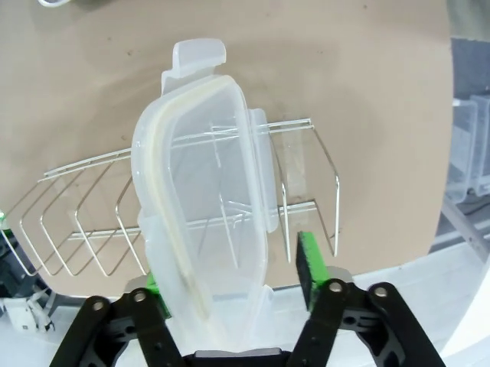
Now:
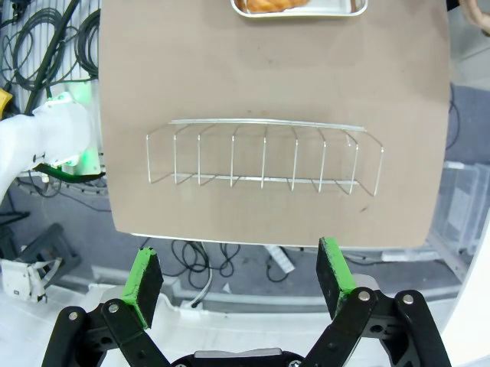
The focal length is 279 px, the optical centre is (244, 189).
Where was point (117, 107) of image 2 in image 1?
out of view
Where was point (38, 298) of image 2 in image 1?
[46, 328]
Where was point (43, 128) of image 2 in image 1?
out of view
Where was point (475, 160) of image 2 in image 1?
[470, 92]
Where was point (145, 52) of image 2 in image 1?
out of view
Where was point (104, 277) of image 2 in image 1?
hidden
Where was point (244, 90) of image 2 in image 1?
[108, 109]
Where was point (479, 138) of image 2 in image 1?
[471, 67]
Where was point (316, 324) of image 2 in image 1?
hidden
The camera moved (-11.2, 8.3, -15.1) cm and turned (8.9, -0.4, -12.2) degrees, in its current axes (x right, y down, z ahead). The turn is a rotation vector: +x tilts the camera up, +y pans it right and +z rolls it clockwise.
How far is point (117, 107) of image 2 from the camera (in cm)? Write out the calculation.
In image 1: out of view, so can't triangulate
Depth ~ 42.6 cm
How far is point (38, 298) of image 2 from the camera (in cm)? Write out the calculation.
In image 1: (46, 328)
Lens distortion: too large to triangulate
Depth ~ 125.9 cm
